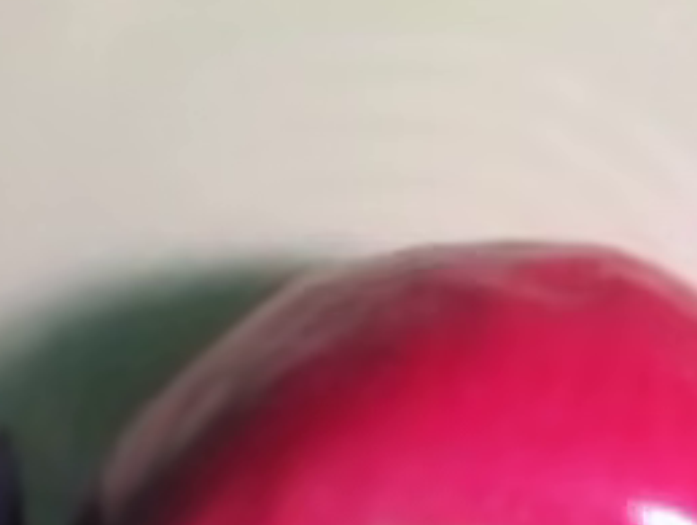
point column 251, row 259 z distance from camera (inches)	7.0
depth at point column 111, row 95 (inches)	7.0
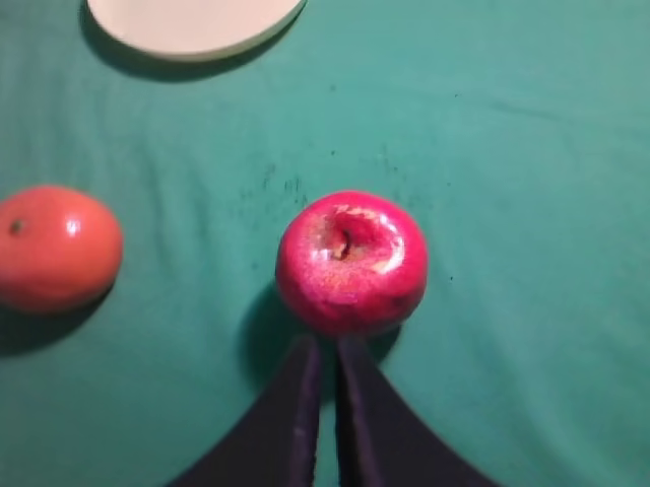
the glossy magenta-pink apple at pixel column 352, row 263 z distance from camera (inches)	9.2
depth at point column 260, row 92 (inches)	14.2
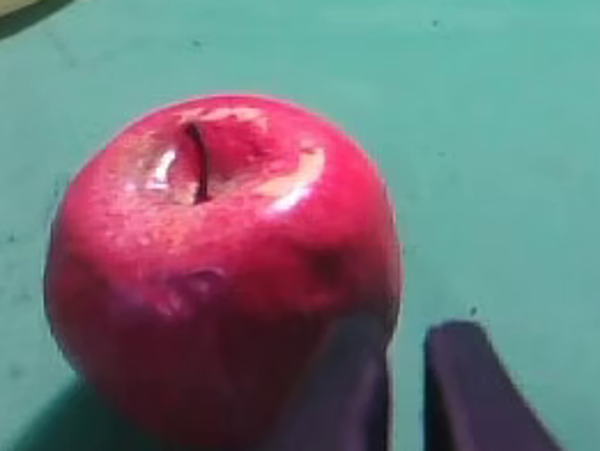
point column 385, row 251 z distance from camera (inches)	9.7
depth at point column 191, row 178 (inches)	9.7
